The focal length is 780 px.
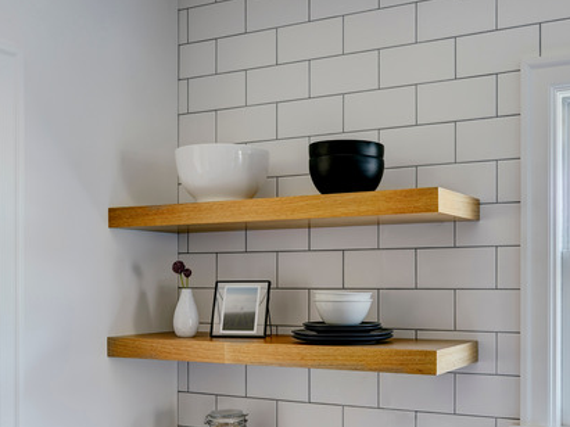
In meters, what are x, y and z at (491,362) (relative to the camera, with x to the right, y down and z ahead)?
(0.52, 0.38, 1.92)

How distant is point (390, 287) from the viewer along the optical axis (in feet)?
6.85

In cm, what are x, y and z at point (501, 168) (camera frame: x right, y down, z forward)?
(55, -11, 194)

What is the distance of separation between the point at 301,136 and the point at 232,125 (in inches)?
9.9

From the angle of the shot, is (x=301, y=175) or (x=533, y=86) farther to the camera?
(x=301, y=175)

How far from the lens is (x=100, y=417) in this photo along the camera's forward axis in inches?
85.1

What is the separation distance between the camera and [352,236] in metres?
2.15

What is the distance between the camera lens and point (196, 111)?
247 cm

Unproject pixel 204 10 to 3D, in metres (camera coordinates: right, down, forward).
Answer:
(-0.25, -0.63, 2.47)

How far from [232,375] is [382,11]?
3.71 ft

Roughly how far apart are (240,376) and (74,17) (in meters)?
1.10

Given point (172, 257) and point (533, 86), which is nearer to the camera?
point (533, 86)

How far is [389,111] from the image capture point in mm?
2114

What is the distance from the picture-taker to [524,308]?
1858 mm

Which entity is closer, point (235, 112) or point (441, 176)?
point (441, 176)

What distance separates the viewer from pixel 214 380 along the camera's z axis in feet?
7.72

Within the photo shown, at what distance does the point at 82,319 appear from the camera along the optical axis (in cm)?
212

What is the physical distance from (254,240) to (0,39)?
0.86 meters

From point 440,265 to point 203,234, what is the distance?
30.8 inches

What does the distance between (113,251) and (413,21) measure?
3.45 ft

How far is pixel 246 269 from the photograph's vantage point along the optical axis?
91.7 inches
